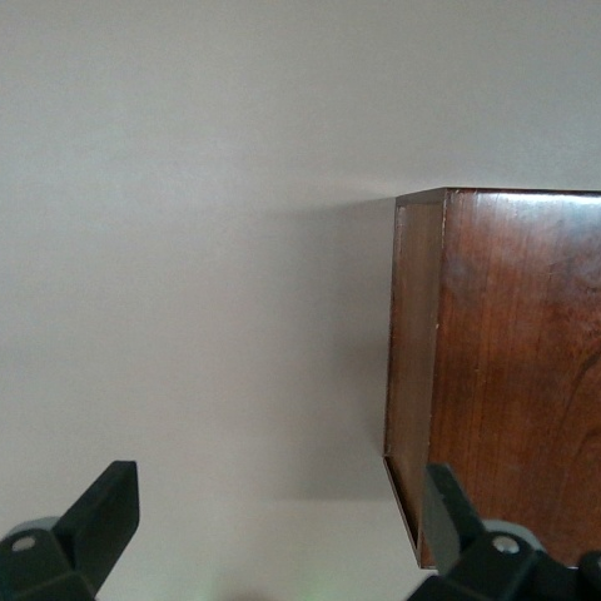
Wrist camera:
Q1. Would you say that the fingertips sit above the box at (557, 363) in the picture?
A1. no

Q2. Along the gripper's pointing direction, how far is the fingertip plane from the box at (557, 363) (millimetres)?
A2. ~252 mm

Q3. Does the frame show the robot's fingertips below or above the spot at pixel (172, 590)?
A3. above

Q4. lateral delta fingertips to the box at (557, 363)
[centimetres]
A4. 22.3 cm right

